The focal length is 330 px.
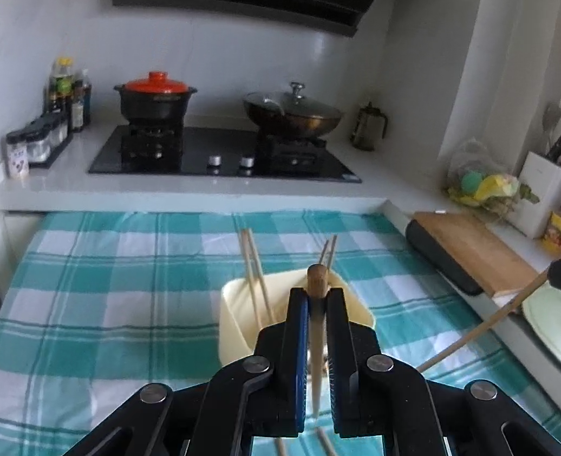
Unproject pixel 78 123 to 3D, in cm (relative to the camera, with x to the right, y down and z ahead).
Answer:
(-68.7, -33.7, 93.5)

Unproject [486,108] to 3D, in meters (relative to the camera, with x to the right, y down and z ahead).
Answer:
(0.678, -0.395, 0.906)

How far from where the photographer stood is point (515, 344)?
46.9 cm

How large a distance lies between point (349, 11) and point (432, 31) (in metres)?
0.302

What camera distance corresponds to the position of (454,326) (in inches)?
21.42

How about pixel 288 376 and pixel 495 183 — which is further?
pixel 495 183

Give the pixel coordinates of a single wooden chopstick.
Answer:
(316,281)

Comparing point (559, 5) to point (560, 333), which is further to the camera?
point (559, 5)

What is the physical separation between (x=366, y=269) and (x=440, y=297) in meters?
0.168

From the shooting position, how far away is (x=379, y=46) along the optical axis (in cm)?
119.5

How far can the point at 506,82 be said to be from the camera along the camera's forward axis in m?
0.834

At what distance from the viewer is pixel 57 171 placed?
27.34 inches

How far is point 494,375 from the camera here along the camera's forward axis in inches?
17.47

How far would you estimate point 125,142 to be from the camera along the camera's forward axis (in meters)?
0.833

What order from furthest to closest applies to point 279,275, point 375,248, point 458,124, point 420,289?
point 458,124
point 375,248
point 420,289
point 279,275

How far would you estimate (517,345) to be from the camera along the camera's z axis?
46.5 cm

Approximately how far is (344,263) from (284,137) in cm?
47.3

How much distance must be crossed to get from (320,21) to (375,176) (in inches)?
23.22

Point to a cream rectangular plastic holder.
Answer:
[238,319]
